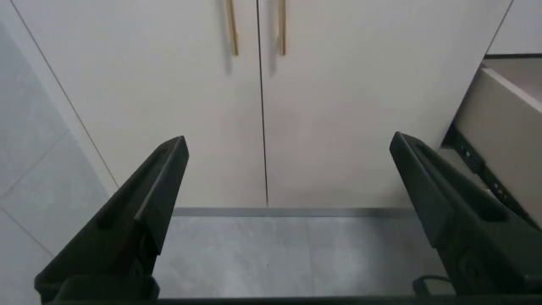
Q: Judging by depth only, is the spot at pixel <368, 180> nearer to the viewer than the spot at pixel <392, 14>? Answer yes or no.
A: No.
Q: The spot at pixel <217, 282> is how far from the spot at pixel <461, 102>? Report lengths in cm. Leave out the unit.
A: 75.3
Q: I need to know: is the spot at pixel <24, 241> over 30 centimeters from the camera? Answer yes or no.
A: Yes.
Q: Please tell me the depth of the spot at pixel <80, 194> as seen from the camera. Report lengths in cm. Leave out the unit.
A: 63.9
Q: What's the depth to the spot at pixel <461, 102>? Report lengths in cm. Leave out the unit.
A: 58.6
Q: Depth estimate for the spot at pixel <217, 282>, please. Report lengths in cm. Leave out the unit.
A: 76.7
